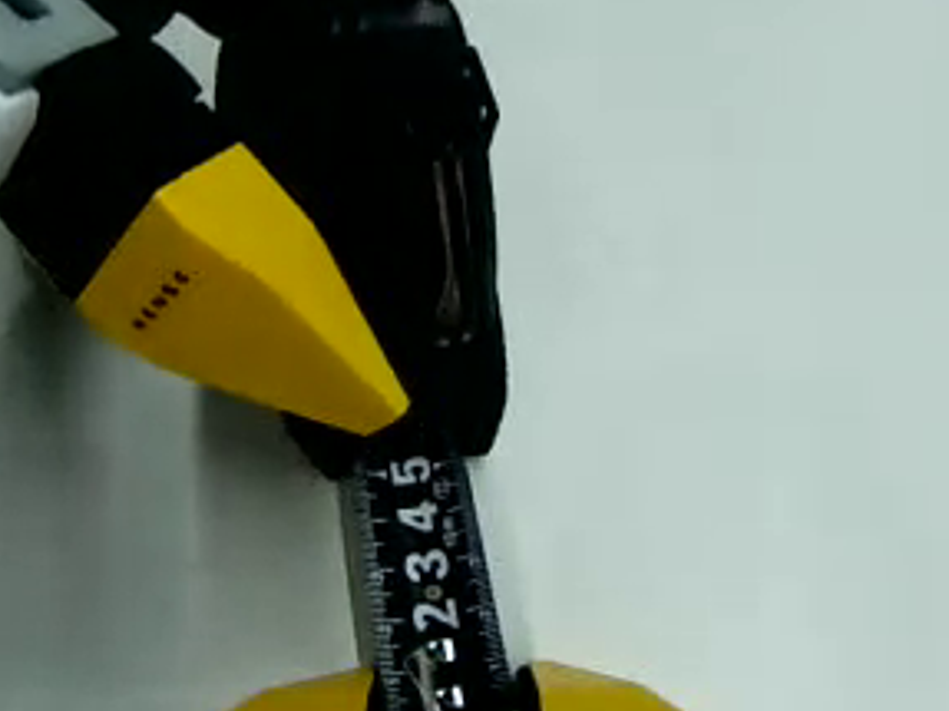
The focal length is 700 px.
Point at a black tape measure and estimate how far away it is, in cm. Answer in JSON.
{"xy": [414, 540], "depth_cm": 13.1}
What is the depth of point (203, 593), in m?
0.14
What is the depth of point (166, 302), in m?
0.09
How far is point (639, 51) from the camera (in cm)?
23.6
